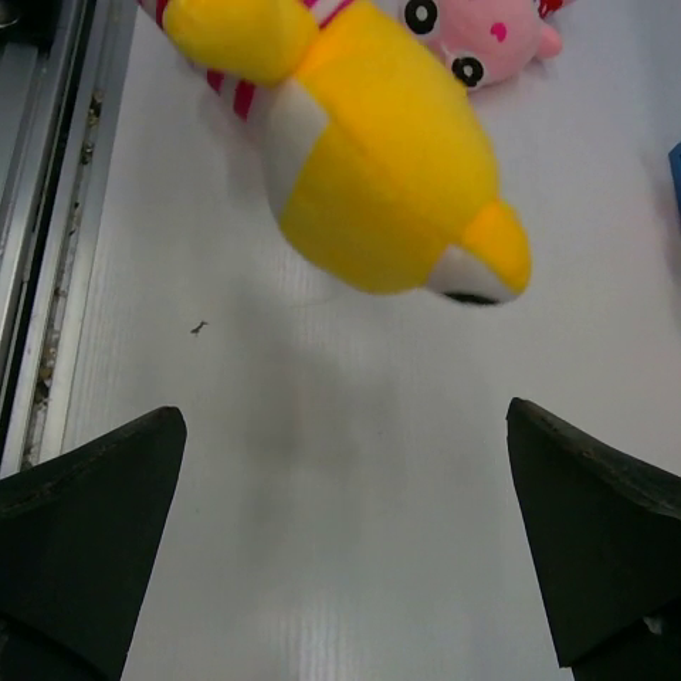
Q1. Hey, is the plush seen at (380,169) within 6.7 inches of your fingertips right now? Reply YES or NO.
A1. YES.

